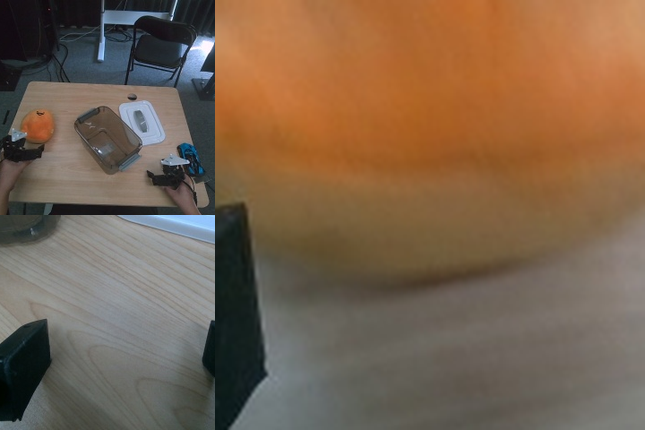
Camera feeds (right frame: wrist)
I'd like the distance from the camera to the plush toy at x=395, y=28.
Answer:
114mm, roughly.
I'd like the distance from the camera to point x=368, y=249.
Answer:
136mm, roughly.
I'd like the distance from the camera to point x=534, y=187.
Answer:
126mm, roughly.
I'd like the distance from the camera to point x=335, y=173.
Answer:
121mm, roughly.
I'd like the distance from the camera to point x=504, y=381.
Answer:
167mm, roughly.
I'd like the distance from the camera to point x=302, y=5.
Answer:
117mm, roughly.
